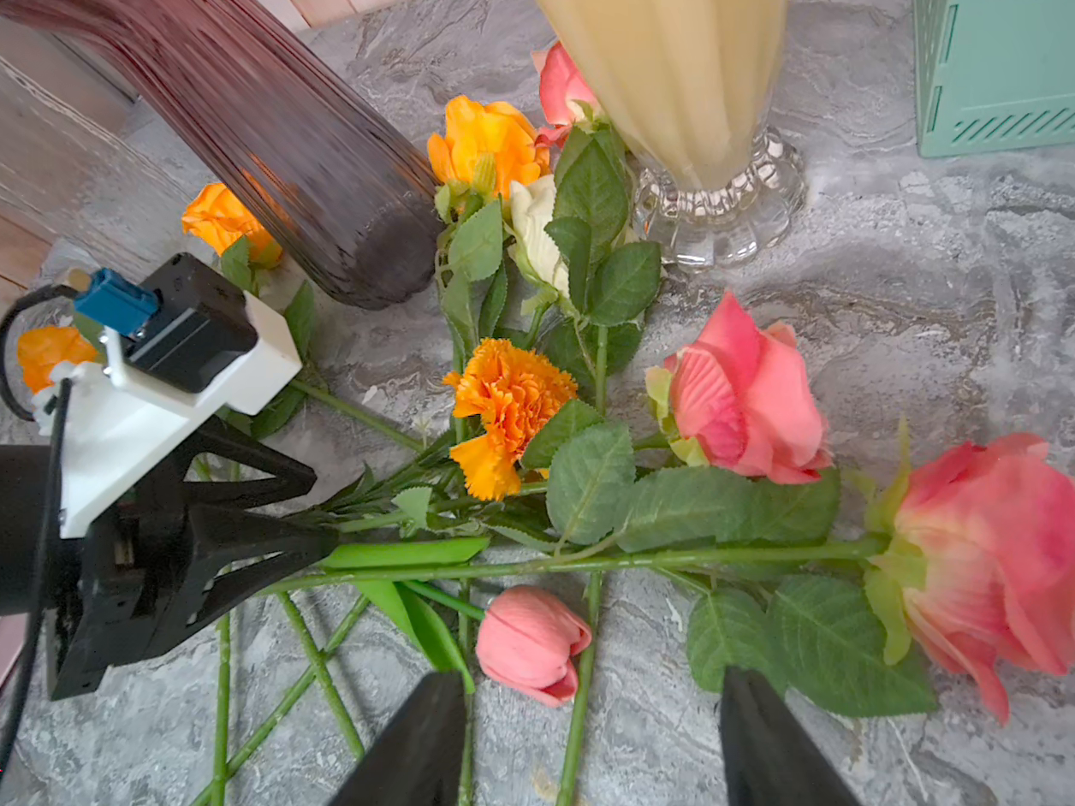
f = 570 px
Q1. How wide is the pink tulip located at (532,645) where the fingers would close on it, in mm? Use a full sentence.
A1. For the pink tulip located at (532,645), the width is 39 mm.

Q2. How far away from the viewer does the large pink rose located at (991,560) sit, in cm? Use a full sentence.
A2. The large pink rose located at (991,560) sits 15.3 cm from the camera.

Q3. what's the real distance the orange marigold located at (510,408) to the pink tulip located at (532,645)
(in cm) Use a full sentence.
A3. The Euclidean distance from the orange marigold located at (510,408) to the pink tulip located at (532,645) measures 8.9 cm.

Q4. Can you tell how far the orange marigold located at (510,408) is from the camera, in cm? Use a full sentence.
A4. From the lens, the orange marigold located at (510,408) is about 24.3 cm away.

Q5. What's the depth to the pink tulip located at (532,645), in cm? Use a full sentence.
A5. The pink tulip located at (532,645) appears at a camera distance of 22.9 cm.

